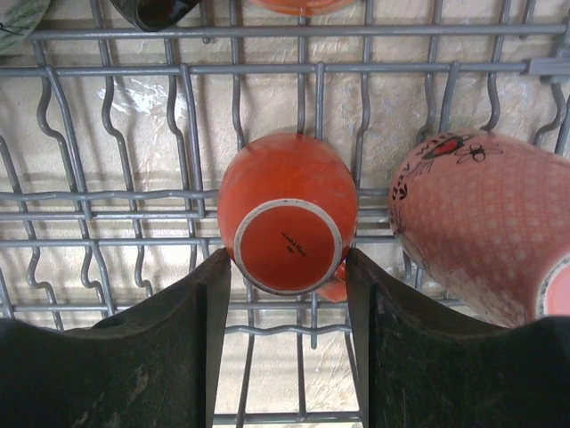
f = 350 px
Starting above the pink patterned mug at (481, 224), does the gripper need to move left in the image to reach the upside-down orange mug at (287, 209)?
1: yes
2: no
1
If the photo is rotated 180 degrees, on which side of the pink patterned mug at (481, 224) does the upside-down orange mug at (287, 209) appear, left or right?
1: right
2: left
1
